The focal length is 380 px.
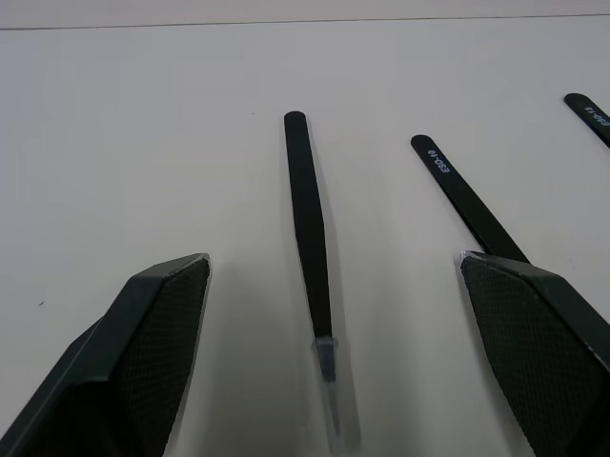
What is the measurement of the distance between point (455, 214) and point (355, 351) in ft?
0.179

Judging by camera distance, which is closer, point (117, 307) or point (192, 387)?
point (117, 307)

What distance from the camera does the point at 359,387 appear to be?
0.087 meters

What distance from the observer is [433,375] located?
88 millimetres

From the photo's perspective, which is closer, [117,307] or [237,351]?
[117,307]

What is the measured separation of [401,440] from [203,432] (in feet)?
0.141

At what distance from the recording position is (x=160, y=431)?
0.069 meters

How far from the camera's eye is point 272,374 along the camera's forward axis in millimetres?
89

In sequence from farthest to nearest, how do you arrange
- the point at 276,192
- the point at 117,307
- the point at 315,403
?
the point at 276,192
the point at 315,403
the point at 117,307

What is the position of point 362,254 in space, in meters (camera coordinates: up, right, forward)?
(-0.008, 0.017, 0.108)

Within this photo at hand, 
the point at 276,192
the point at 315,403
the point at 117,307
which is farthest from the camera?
the point at 276,192

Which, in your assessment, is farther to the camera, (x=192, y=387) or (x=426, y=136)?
(x=426, y=136)

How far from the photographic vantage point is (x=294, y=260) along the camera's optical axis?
0.352 ft

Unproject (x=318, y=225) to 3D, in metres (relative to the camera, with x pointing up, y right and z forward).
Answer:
(0.001, 0.004, 0.108)

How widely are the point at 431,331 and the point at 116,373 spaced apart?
7.2 cm

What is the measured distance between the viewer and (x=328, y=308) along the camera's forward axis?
0.093 meters

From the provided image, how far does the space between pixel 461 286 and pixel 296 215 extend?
0.164 feet

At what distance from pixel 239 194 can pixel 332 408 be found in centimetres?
7.0

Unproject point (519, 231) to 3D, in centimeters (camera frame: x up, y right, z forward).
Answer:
(-0.1, 6.5, 11.2)

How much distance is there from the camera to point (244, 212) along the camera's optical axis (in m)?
0.118

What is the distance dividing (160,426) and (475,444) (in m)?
0.065

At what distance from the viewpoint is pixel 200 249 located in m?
0.109

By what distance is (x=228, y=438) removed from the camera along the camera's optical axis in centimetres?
8.1
